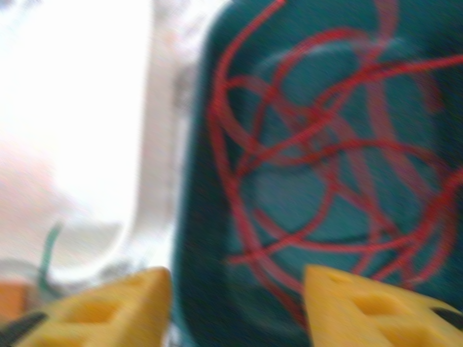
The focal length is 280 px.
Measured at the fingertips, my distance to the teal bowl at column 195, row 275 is 9.5 centimeters.
